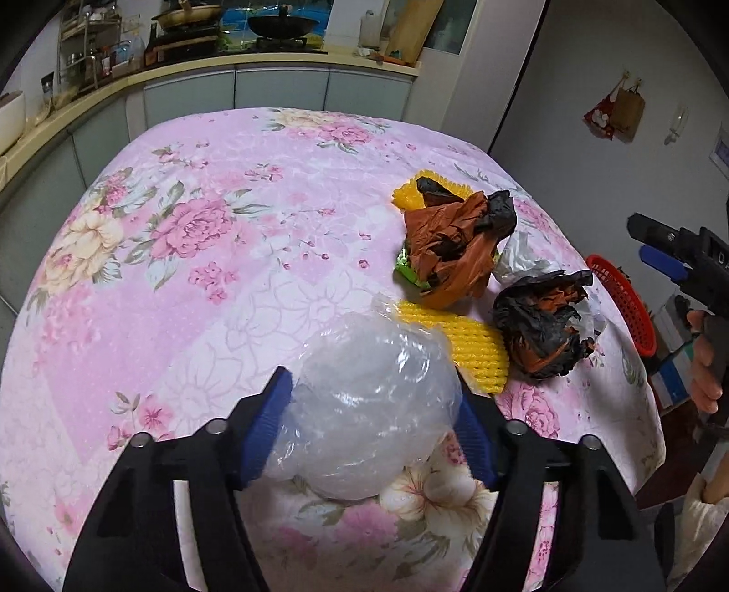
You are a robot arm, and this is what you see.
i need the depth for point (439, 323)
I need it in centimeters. 16.8 centimeters
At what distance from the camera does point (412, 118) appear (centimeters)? 104.7 centimeters
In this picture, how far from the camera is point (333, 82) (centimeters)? 86.1 centimeters
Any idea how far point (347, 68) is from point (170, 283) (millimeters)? 1134 millimeters
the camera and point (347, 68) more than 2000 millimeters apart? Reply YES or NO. NO
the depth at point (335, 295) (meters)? 0.183 meters
